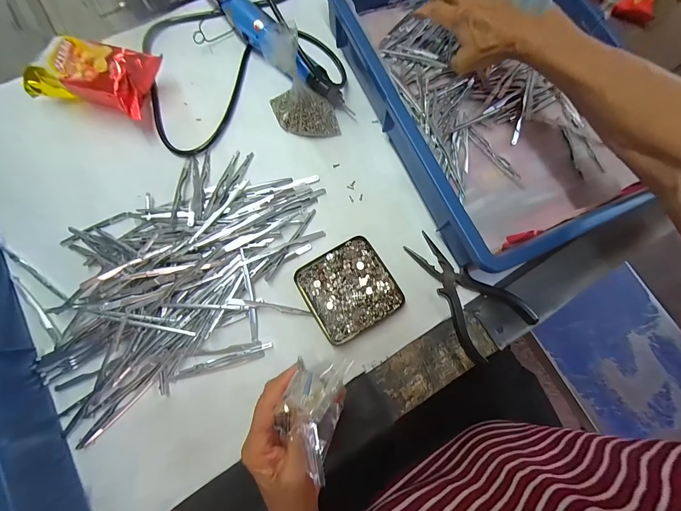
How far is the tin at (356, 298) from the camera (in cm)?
32.6
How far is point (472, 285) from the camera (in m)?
0.32
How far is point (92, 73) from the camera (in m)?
0.33
